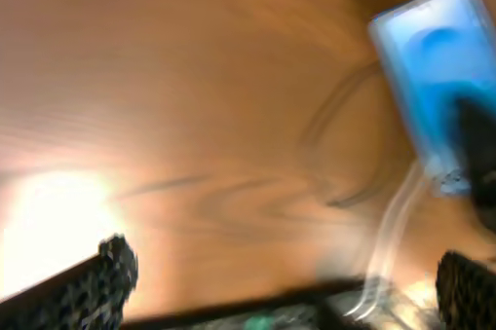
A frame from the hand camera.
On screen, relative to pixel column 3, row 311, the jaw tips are higher.
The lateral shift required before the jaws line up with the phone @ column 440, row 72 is 0.12 metres right.
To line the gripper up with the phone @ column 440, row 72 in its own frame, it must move 0.02 metres up.
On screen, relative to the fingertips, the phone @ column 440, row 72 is higher.
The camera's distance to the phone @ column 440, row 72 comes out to 0.25 metres.
